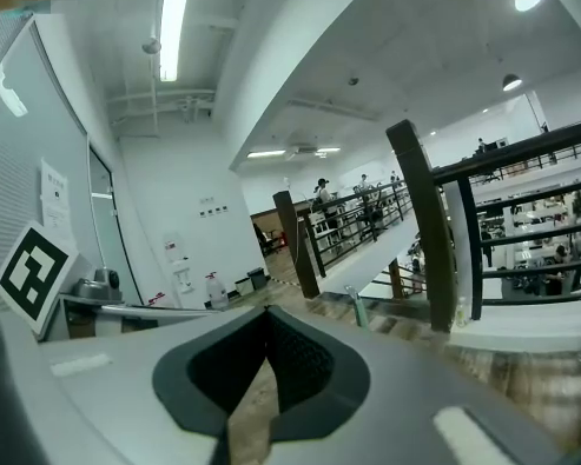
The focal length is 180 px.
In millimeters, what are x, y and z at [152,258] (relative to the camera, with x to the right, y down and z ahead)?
(-2010, 418, 2169)

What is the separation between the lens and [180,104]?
2162 millimetres

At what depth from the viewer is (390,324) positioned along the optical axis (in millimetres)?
1229

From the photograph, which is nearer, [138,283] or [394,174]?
[138,283]

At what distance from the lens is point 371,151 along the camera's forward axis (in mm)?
5995

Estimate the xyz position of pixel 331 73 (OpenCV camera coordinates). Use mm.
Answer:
(943, -3228, 2860)

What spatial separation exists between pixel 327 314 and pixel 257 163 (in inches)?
210.69

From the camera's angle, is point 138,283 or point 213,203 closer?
point 138,283

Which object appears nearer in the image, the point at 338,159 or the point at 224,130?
the point at 224,130

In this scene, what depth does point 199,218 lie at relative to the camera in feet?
8.70

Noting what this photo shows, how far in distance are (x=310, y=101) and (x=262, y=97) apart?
2.60 m

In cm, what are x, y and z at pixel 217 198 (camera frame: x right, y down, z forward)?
(-125.3, -58.4, 286.1)

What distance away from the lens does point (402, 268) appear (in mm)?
3599

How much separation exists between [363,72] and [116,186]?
5.17 metres

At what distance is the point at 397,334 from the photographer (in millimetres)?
1098

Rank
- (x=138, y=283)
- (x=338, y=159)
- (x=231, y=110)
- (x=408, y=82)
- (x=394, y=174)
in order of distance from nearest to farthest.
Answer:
(x=138, y=283), (x=231, y=110), (x=408, y=82), (x=394, y=174), (x=338, y=159)

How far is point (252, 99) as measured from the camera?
70.99 inches

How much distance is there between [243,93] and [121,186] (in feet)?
7.42

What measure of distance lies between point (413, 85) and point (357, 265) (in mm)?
5172

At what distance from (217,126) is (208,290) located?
3011 millimetres

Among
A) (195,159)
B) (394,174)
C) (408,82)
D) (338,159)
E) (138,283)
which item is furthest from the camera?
(338,159)

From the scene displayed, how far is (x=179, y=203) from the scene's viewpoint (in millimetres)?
2490

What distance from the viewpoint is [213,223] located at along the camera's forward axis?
2780 mm
